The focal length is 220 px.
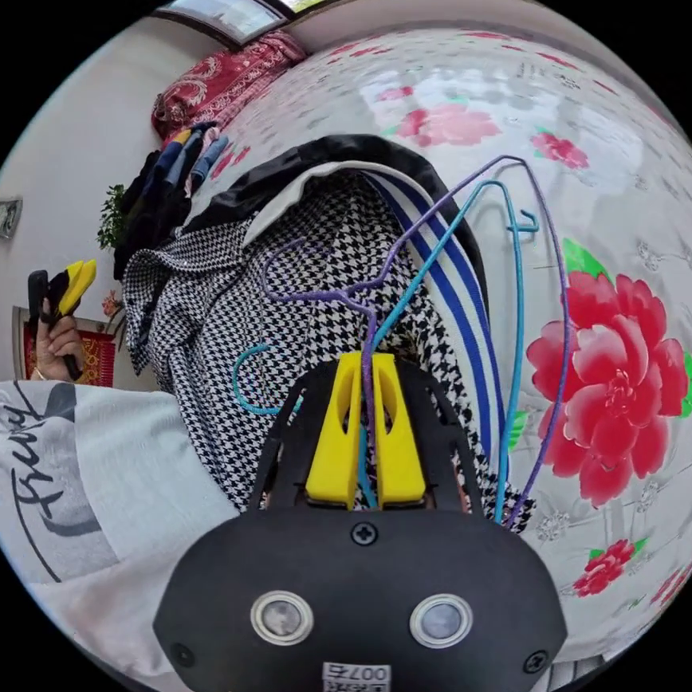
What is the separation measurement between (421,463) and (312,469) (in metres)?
0.04

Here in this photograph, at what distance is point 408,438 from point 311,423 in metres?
0.04

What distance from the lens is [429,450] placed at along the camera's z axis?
6.6cm

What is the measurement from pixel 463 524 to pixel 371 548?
24 mm

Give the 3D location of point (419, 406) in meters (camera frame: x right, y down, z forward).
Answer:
(0.029, 0.023, 0.082)

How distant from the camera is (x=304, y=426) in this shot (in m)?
0.08

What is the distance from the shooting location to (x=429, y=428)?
73 millimetres

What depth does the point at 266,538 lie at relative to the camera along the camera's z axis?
40mm

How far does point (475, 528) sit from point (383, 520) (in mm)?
24

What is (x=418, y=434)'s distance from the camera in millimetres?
72

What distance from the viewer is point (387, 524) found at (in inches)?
1.67

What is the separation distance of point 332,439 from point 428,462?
0.03 m

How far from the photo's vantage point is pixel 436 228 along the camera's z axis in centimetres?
13.0

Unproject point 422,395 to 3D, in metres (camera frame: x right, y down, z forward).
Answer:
(0.031, 0.020, 0.086)

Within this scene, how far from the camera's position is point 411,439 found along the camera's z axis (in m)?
0.07

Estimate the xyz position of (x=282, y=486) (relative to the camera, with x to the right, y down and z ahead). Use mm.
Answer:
(-20, 43, 59)

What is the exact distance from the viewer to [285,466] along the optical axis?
0.211ft

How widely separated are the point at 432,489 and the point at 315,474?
1.44 inches
